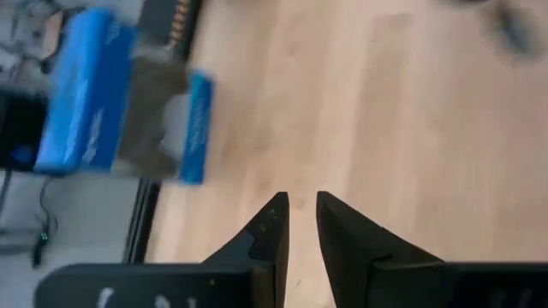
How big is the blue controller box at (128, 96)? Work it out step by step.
Actual size ≈ 19.4 cm
Edges: (52, 87), (210, 107)
Size in the image = sqrt((210 - 52)^2 + (107 - 87)^2) = 159 px
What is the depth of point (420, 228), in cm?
27.7
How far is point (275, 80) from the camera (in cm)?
39.1
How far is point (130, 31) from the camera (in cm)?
31.3
